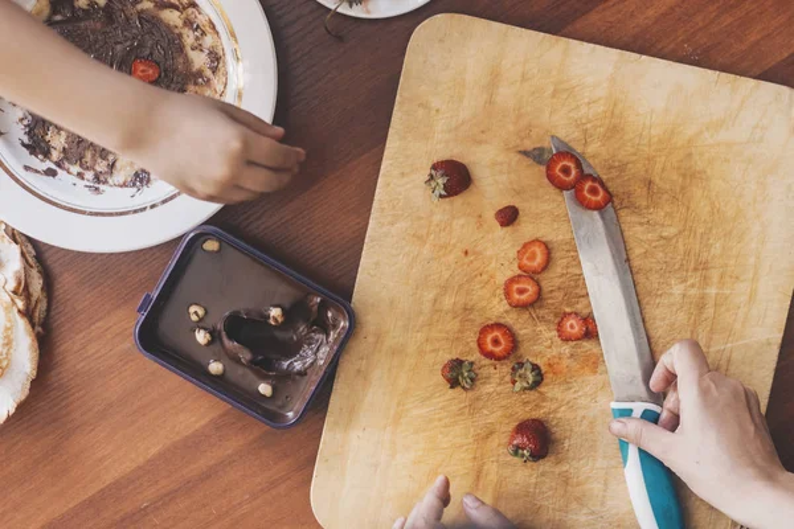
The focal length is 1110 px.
Query: What is the true 3D distance from the plastic container @ <222, 298> to the knife blade @ <610, 295>?
Result: 10.8 in
Query: what's the real distance the spot at pixel <781, 275> to the spot at pixel <270, 159>
Result: 14.5 in
Query: The knife blade @ <610, 295> is how far from the camera?
Result: 30.7 in
Query: camera to the spot at pixel <781, 275> distance pls
Result: 31.0 in
Query: How far is the plastic container from me, looking through this camera?
Result: 31.2 in
Query: depth from camera for the spot at pixel <270, 159>
Result: 28.6 in
